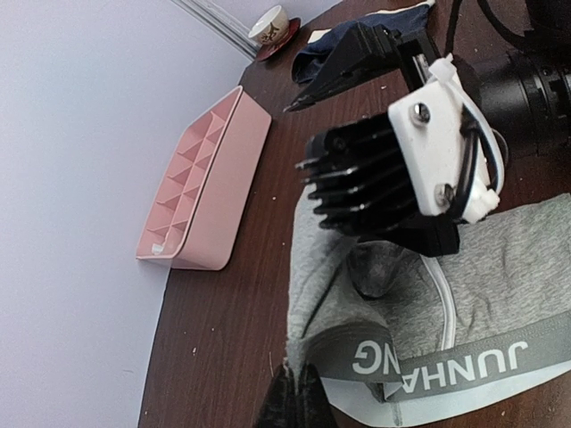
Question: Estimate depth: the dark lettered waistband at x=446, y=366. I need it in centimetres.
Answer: approximately 16.7 cm

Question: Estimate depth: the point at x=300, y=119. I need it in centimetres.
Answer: approximately 44.5 cm

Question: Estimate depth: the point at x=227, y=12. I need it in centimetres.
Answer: approximately 69.3 cm

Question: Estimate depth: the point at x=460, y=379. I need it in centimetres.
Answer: approximately 15.6 cm

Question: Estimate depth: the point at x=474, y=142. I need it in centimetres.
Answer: approximately 8.4 cm

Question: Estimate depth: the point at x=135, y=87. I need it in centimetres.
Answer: approximately 56.1 cm

